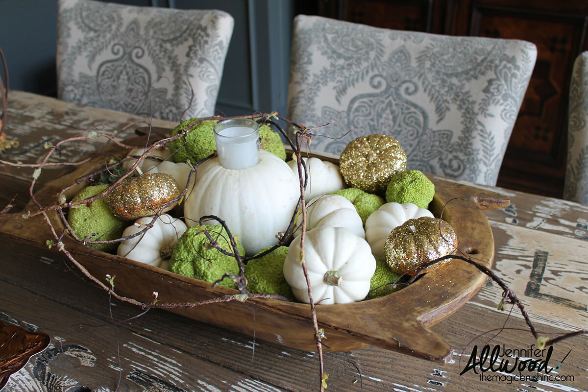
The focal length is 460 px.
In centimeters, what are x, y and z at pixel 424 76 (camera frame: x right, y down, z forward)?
(29, -26, 102)

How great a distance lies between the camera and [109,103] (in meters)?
1.36

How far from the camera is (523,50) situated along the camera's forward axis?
3.08 ft

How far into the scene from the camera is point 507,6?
177 centimetres

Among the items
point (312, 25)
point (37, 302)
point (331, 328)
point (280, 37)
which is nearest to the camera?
point (331, 328)

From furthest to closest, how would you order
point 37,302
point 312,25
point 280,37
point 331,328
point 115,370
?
point 280,37, point 312,25, point 37,302, point 115,370, point 331,328

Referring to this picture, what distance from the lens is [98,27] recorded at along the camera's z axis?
1307mm

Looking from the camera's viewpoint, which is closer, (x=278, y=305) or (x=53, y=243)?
(x=278, y=305)

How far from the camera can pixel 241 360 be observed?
55 centimetres

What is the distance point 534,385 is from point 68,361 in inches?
21.3

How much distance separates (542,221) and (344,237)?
0.44 meters

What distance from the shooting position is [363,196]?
661 mm

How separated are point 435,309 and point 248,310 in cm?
19

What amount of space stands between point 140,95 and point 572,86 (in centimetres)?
107

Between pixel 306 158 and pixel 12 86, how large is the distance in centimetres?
186

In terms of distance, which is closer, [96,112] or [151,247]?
[151,247]

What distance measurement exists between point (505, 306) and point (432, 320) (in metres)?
0.20

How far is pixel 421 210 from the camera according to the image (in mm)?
610

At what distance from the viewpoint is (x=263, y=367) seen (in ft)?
1.79

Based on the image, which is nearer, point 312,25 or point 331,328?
point 331,328

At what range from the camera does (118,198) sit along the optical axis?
1.99 ft

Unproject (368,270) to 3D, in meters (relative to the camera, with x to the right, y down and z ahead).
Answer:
(0.08, 0.08, 0.50)

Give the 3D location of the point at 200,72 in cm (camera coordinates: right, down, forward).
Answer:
(-25, -32, 121)
